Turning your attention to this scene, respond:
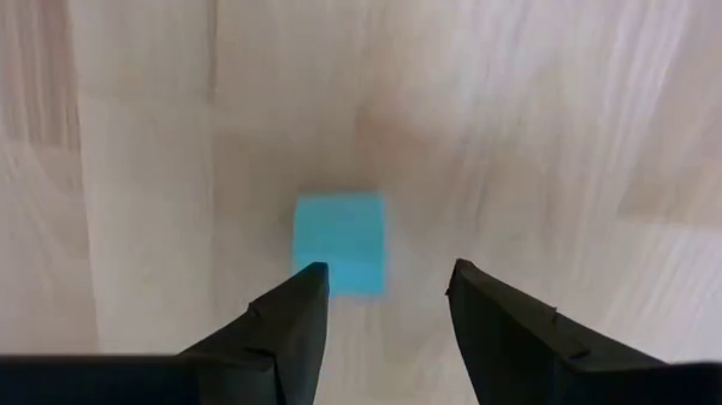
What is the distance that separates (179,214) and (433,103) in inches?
3.82

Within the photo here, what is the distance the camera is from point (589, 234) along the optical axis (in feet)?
0.44

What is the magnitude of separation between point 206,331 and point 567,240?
140 mm

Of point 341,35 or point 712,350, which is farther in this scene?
point 712,350

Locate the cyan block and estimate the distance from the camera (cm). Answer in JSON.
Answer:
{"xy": [339, 242], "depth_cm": 11.9}

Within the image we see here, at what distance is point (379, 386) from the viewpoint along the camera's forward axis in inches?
6.19

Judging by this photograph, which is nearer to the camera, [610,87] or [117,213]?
[610,87]

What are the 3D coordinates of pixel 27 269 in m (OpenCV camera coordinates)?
(-0.131, 0.027, 0.151)

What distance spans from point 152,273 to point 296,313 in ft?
0.34

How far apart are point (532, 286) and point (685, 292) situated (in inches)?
2.12

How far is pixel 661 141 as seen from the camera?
0.12 meters

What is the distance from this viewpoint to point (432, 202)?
135 mm

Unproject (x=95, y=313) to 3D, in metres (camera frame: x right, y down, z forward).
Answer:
(-0.107, 0.045, 0.155)

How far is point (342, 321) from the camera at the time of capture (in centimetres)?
15.0

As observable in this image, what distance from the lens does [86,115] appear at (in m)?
0.13

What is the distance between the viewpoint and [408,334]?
0.15 m

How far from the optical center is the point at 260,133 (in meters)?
0.13
